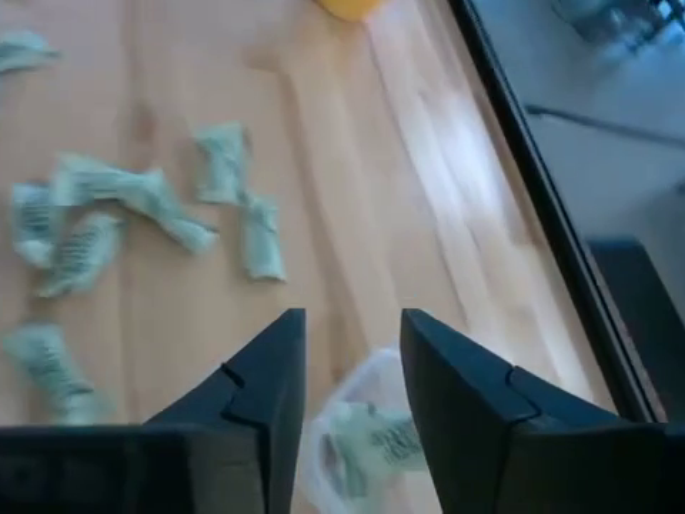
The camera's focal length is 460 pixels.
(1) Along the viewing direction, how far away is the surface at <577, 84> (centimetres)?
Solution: Roughly 264.3 cm
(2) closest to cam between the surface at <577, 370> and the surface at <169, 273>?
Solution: The surface at <169, 273>
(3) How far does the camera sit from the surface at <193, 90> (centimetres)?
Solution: Roughly 31.6 cm
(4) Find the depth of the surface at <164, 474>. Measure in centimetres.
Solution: Roughly 3.4 cm
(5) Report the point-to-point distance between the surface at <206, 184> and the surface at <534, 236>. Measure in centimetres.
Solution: Roughly 29.4 cm
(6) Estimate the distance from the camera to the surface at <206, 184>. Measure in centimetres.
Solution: Roughly 28.4 cm
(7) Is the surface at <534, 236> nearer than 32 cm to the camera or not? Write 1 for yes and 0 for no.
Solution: 0
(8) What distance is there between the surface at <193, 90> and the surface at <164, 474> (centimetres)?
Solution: Roughly 32.4 cm
